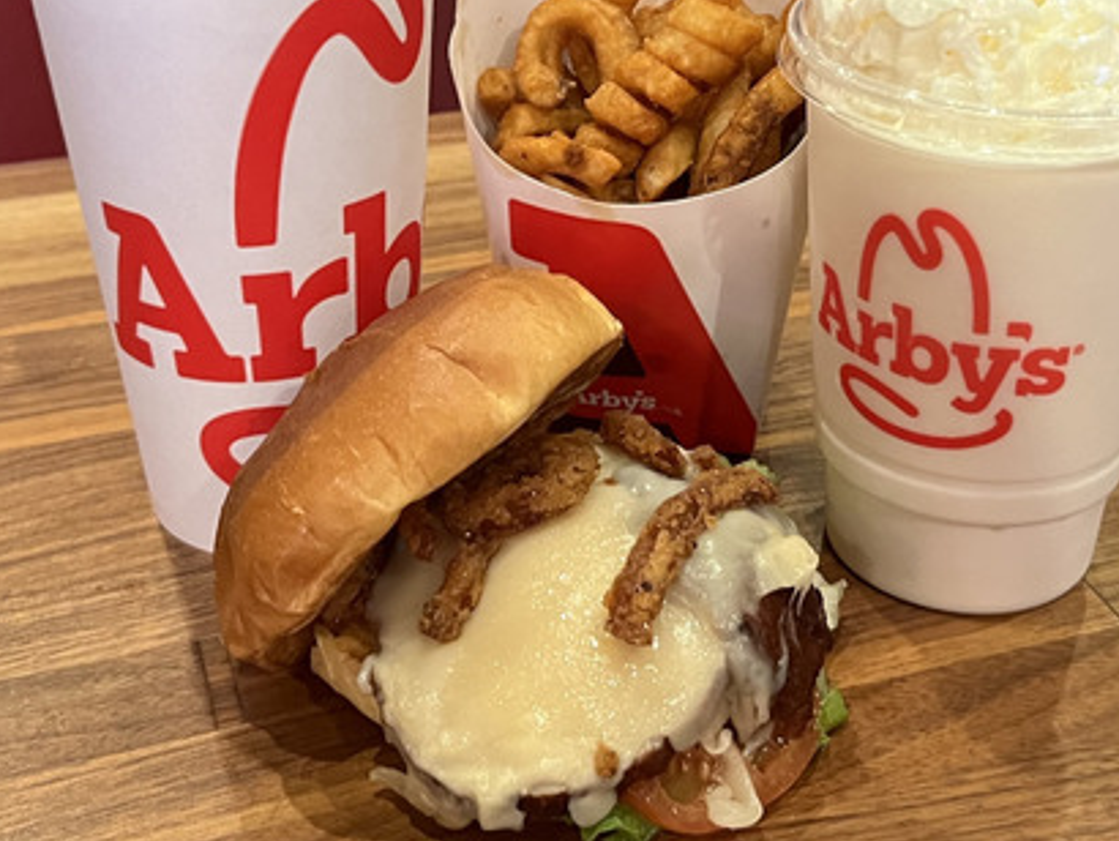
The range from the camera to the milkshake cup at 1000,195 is 42.6 cm.
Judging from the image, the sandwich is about 12.8 cm long.
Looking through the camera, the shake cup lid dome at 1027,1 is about 42.8 cm away.
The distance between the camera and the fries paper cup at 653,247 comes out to 49.3 cm.
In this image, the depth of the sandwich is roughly 43.3 cm.
